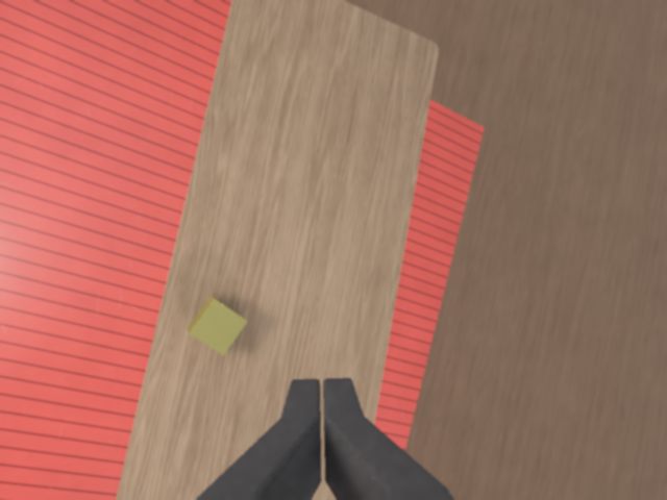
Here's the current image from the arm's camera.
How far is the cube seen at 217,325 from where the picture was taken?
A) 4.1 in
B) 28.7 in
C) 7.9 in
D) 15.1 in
D
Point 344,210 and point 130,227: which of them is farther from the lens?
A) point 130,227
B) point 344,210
B
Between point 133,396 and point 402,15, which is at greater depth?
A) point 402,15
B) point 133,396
A
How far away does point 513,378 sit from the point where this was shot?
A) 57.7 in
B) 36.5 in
A
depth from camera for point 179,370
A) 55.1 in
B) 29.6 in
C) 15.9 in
C
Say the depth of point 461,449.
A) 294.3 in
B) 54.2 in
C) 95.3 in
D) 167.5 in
B
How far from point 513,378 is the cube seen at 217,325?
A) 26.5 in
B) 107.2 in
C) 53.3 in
C
